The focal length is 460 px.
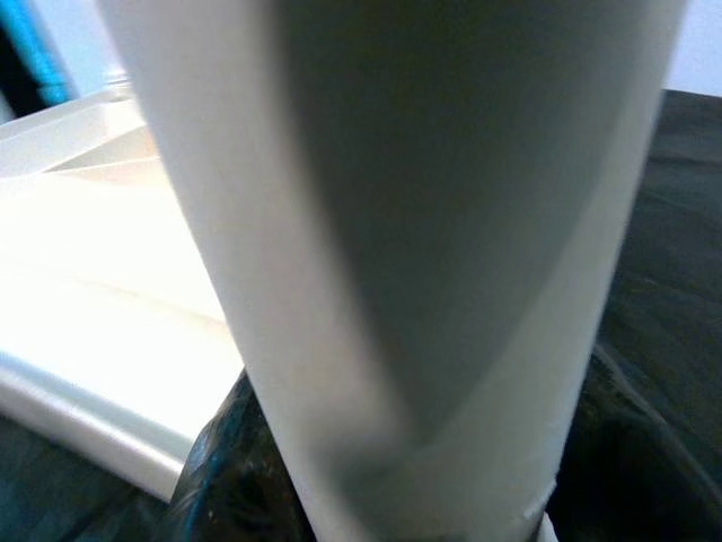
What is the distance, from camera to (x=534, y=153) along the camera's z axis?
0.05m

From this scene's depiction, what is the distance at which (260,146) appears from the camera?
0.05m

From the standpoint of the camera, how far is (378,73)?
0.04 m

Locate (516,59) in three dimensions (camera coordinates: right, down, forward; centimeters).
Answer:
(1.4, -1.9, 4.2)

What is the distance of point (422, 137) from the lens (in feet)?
0.15

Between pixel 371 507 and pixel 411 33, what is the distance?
55mm

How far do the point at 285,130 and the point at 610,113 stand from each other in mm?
36

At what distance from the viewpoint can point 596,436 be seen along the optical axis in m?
0.06

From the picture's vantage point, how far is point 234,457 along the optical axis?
0.06m

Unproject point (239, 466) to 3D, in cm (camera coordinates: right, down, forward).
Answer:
(-1.5, 2.5, 5.8)

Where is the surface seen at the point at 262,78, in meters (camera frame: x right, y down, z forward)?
(-0.010, -0.018, 0.045)

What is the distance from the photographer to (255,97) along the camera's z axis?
0.150 ft

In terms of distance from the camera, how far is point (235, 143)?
0.05 m

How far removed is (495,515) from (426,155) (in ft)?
0.15

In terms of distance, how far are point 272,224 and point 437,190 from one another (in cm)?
1.9

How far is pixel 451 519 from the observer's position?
5.8 centimetres

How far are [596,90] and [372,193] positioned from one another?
26mm
